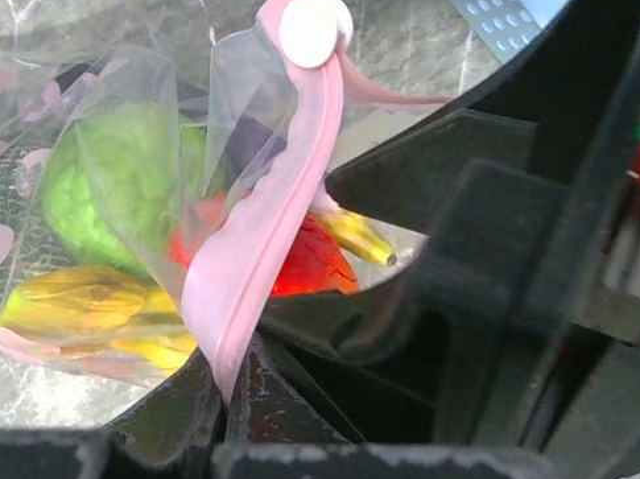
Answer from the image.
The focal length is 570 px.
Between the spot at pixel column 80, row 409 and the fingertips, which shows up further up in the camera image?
the fingertips
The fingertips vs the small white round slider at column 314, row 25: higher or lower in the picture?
lower
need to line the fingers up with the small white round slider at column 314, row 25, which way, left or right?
right
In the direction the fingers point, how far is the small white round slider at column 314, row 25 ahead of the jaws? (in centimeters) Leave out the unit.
4.6
